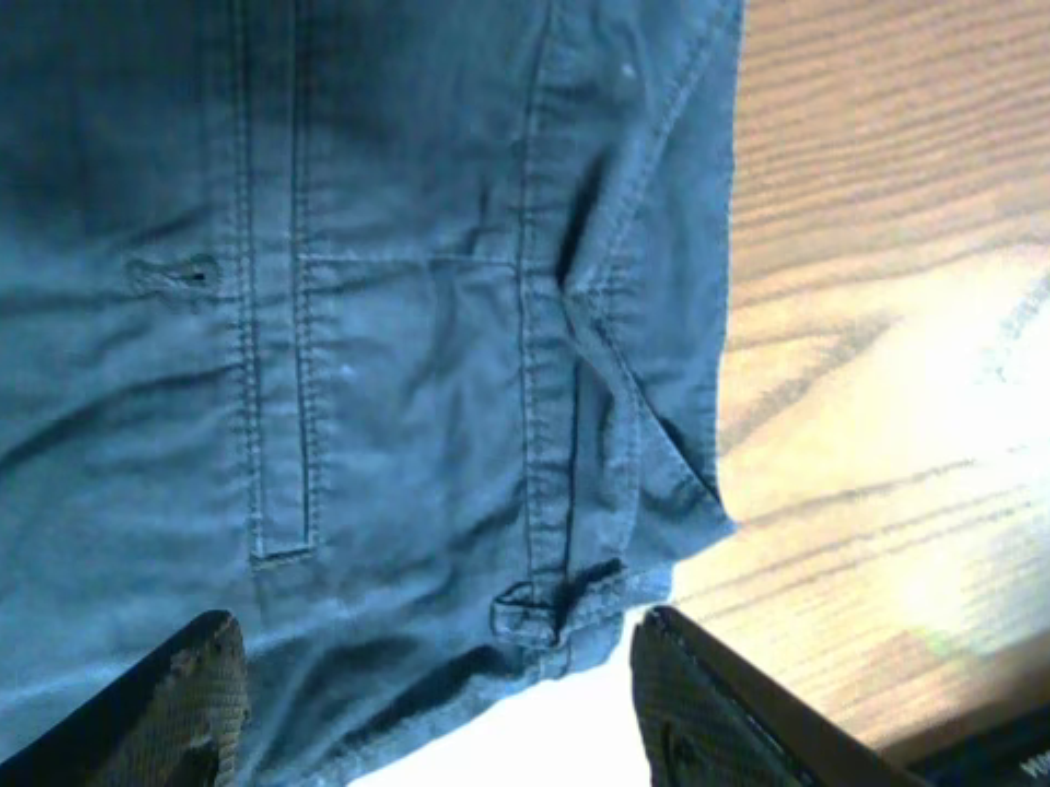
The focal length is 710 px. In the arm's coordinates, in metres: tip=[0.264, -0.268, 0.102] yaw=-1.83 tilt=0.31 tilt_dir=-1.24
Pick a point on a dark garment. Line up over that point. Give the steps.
Dark garment: pixel (232, 280)
Where the gripper would land: (339, 412)
Gap right in the image ~ -0.026 m
Gap up in the image ~ 0.036 m
Image right, in the arm's axes = (cos(yaw), sin(yaw)) = (cos(-1.83), sin(-1.83)) = (-0.256, -0.967)
Image up, in the arm's axes = (-sin(yaw), cos(yaw)) = (0.967, -0.256)
Move = gap right * image right + gap up * image up = -0.026 * (-0.256, -0.967) + 0.036 * (0.967, -0.256) = (0.041, 0.016) m
Target = tip + move = (0.264, -0.268) + (0.041, 0.016) = (0.305, -0.252) m
Length of the move = sqrt(0.041**2 + 0.016**2) = 0.044 m
Lined up to begin with (within 0.02 m)? 0.044 >= 0.02, so no
